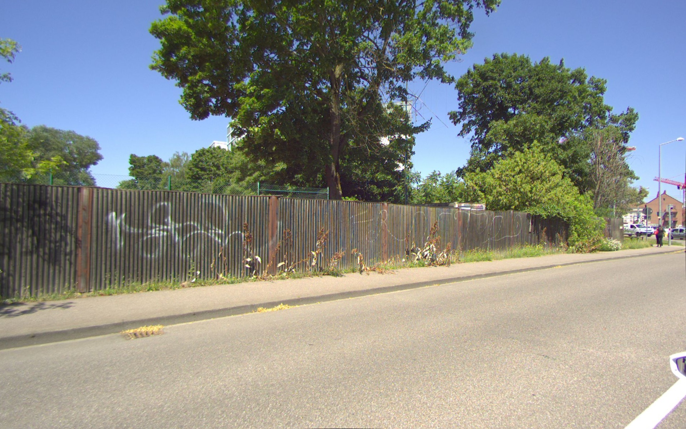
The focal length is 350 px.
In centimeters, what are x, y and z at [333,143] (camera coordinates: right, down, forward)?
(-74, -417, 2072)

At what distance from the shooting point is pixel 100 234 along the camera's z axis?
283 inches

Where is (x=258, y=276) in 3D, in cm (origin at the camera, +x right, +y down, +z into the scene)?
(-221, 146, 893)

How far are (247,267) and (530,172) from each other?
68.1 ft

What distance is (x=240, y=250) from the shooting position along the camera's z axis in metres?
8.80

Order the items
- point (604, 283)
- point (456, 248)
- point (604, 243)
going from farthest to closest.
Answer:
point (604, 243)
point (456, 248)
point (604, 283)

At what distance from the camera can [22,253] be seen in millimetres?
6488

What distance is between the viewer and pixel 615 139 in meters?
25.5

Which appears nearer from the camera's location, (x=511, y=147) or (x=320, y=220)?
(x=320, y=220)

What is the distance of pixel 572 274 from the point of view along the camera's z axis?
1074cm

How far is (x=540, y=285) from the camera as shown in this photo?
881 cm

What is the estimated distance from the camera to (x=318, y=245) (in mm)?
9488

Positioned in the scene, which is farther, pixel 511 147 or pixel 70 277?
pixel 511 147

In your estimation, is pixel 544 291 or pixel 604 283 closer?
pixel 544 291

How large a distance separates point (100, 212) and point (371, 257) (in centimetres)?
721

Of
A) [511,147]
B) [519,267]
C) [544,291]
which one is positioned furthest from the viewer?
[511,147]

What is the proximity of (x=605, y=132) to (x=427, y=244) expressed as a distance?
71.3 ft

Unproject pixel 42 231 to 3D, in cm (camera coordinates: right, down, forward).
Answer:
(-573, 26, 665)

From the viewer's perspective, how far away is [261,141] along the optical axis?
61.4 feet

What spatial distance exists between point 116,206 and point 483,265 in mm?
10689

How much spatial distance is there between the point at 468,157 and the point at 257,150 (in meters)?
16.1

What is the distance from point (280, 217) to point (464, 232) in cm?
814

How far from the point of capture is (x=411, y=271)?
10.2 metres
